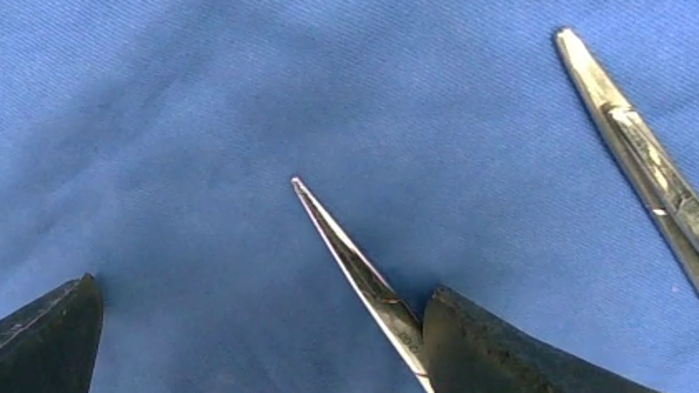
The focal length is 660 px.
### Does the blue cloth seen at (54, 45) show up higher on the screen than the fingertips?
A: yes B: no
A

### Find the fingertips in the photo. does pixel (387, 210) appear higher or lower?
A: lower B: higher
B

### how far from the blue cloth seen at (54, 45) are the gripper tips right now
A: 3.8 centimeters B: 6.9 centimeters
B

